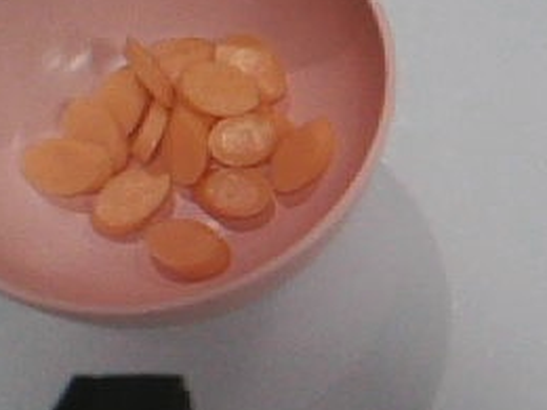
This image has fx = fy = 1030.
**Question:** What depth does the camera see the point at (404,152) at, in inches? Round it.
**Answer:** About 13 inches

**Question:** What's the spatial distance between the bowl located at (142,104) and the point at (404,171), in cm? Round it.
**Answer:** About 9 centimetres

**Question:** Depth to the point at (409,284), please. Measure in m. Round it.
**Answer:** About 0.31 metres

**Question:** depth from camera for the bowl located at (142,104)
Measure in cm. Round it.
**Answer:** About 33 centimetres

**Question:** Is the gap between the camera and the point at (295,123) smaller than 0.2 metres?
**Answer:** No

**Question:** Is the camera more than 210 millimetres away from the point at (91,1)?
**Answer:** Yes

